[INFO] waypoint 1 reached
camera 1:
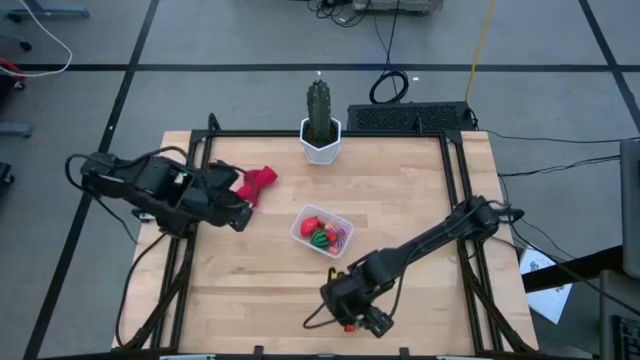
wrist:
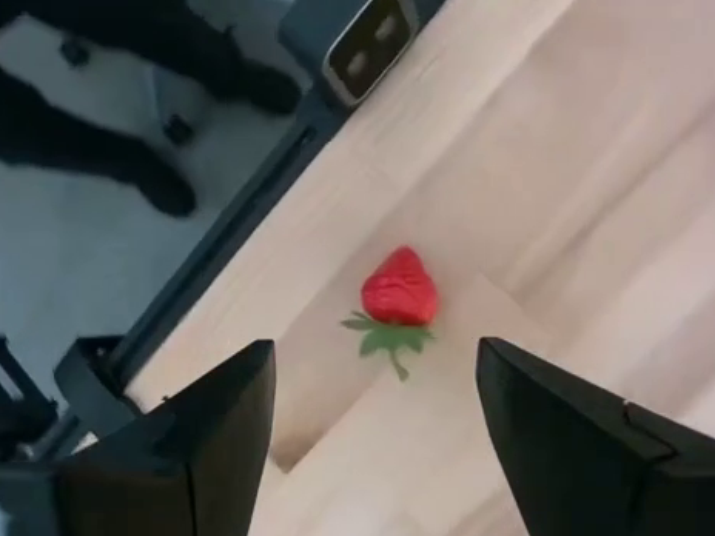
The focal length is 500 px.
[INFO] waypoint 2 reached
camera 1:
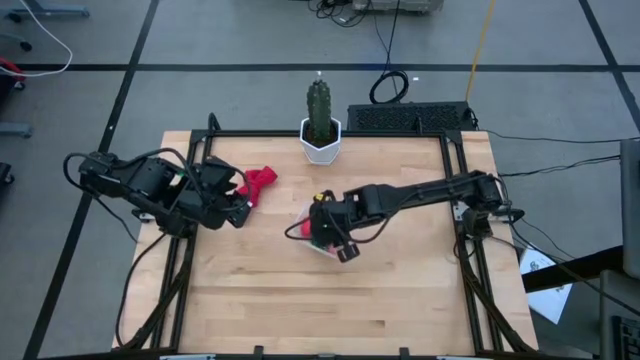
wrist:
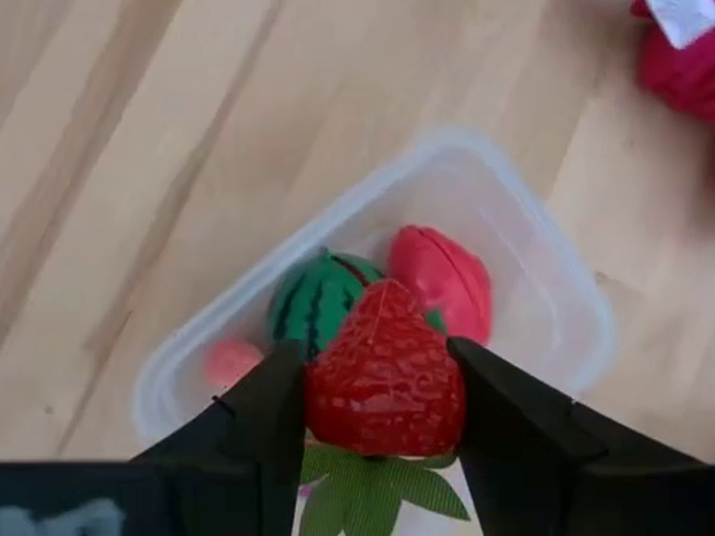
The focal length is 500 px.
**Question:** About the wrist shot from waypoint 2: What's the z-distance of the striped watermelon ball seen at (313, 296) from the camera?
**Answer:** 8.3 inches.

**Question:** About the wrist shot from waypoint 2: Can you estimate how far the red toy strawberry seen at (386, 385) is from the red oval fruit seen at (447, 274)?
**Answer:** 6.1 inches.

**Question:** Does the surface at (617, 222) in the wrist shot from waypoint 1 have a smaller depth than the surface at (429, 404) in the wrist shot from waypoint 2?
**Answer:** Nope.

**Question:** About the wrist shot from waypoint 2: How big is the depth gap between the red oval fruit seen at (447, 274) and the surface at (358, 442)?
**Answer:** 5.9 inches.

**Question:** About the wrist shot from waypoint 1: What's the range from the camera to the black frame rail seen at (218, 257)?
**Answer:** 9.8 inches.

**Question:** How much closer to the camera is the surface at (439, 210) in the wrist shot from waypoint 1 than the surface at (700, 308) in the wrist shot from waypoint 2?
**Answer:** 4.2 inches.

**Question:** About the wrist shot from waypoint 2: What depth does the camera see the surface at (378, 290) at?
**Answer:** 4.0 inches.

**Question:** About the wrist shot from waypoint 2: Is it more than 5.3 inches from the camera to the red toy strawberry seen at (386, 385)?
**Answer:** Nope.

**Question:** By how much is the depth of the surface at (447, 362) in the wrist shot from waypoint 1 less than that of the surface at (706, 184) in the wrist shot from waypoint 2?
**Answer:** 4.6 inches.

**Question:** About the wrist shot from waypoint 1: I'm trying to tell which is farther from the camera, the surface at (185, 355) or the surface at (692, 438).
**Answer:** The surface at (185, 355).

